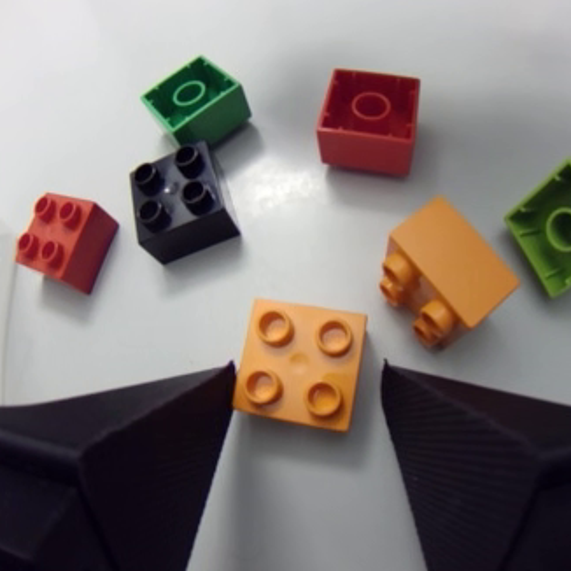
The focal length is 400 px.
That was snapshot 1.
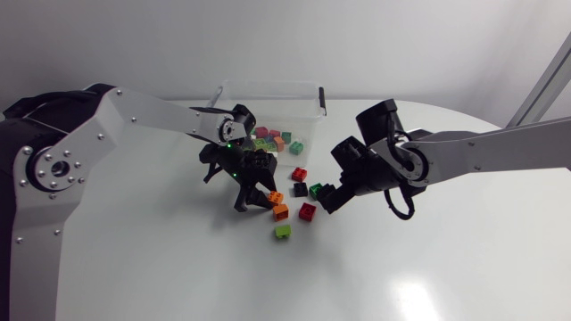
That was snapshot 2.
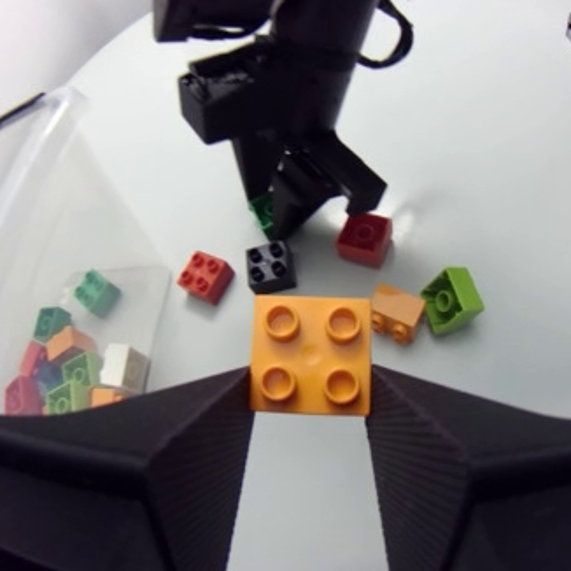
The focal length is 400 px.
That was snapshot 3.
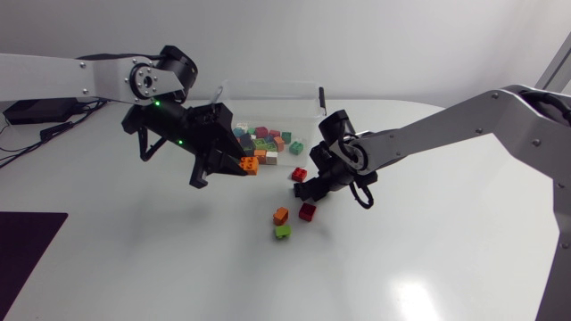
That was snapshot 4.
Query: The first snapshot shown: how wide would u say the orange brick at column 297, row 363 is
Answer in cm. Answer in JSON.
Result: {"value_cm": 3.2}
